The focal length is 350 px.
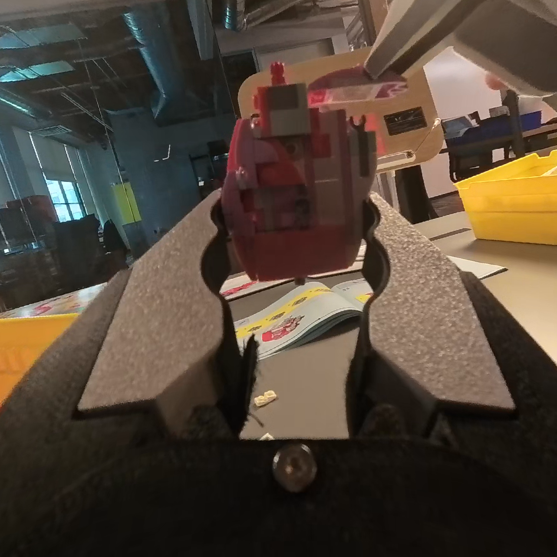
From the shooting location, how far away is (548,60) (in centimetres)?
11.2

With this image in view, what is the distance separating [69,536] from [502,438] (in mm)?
64

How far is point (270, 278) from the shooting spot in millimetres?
128

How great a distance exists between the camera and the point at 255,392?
12.73 inches

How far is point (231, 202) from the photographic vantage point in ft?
0.383

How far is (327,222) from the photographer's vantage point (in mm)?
119

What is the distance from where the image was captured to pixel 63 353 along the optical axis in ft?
0.249

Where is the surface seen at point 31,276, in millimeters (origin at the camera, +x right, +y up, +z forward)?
(-2749, 84, 4148)

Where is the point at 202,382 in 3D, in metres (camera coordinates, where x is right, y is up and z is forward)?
(-0.014, -0.019, 0.072)

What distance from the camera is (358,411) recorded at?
243mm

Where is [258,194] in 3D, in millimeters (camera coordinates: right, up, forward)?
(-6, 30, 116)

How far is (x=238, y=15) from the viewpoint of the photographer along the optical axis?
297.0 cm

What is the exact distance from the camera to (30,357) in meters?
0.351
